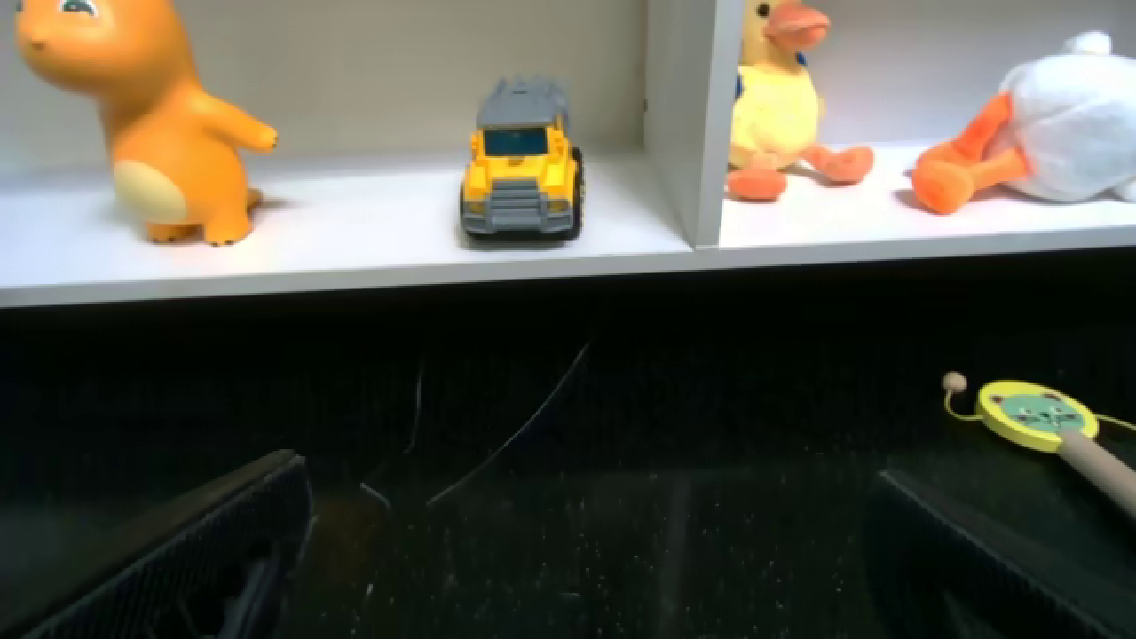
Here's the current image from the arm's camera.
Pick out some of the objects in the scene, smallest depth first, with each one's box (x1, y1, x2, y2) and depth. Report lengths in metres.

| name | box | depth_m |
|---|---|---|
| yellow toy truck | [460, 78, 586, 240] | 0.275 |
| white plush toy | [912, 32, 1136, 213] | 0.290 |
| orange dinosaur toy | [16, 0, 277, 245] | 0.296 |
| white shelf | [715, 146, 1136, 268] | 0.308 |
| yellow duck plush toy | [726, 0, 875, 201] | 0.337 |
| white shelf | [0, 153, 692, 307] | 0.340 |

